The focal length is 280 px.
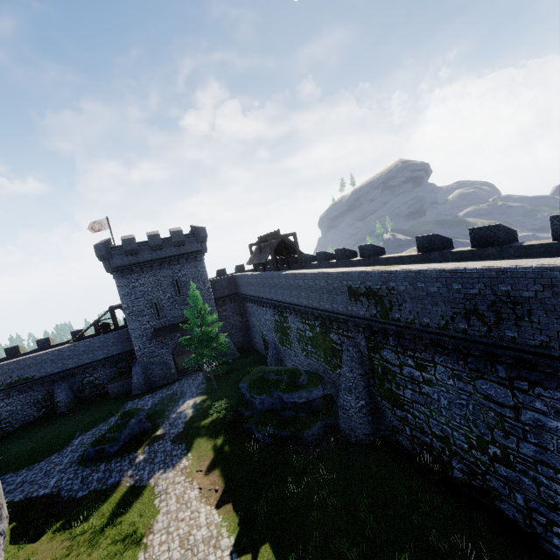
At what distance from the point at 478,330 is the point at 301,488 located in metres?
11.7

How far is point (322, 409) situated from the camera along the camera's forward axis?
19.2 m

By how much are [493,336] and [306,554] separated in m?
11.2

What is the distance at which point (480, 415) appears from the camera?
10867 millimetres

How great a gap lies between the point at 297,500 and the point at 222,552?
390 centimetres

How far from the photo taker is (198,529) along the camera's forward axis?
43.4 ft

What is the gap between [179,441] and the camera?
20.4 meters

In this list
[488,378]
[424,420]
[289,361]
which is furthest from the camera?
[289,361]

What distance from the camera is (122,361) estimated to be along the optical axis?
34.1m

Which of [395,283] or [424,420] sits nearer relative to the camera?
[395,283]

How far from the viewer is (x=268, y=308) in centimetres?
3025

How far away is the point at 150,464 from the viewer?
1869cm

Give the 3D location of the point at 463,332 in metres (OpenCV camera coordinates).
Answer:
(6.65, 1.89, 10.16)

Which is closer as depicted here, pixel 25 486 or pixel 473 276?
pixel 473 276

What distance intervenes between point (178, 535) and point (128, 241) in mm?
26313

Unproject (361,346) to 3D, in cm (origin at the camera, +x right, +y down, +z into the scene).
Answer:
(489, 394, 1672)

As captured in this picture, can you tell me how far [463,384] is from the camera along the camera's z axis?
1123cm

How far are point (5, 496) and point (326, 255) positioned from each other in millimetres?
27600

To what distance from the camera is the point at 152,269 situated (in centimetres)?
3209

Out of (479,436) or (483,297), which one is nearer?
(483,297)

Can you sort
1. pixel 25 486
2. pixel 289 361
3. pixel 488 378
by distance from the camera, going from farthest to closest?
pixel 289 361, pixel 25 486, pixel 488 378

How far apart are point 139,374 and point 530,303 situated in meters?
34.2

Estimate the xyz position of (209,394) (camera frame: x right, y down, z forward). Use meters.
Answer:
(-6.80, 11.02, 27.03)
